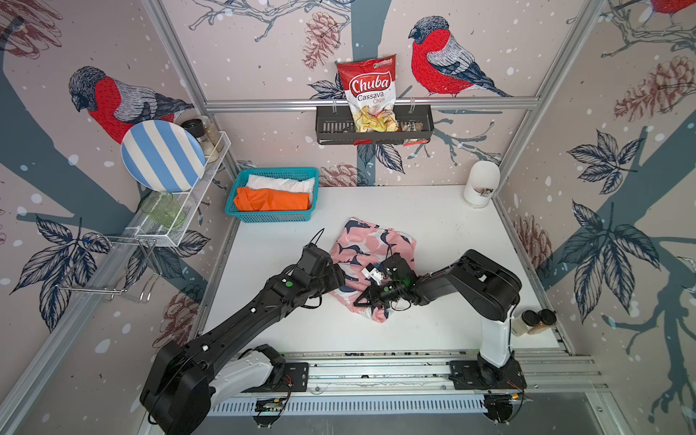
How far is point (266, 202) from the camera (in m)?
1.082
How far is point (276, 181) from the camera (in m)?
1.163
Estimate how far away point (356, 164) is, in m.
1.198
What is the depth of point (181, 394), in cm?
39.0
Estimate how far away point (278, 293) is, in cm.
56.0
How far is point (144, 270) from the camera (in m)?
0.717
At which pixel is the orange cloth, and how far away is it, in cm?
(245, 198), 108.1 cm
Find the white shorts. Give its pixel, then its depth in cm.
(306, 186), 113.9 cm
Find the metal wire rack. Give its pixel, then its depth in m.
(133, 270), 0.682 m
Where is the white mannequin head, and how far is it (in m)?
(484, 175), 1.121 m
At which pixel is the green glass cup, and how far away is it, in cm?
(161, 206), 72.0 cm
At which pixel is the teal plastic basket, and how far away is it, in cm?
(280, 194), 111.8 cm
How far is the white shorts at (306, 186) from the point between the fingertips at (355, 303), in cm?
53.2
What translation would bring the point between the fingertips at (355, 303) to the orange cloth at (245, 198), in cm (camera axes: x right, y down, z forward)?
-45.0, -35.7, 20.7
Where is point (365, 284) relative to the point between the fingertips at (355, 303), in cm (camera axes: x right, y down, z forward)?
3.4, -5.1, 4.4
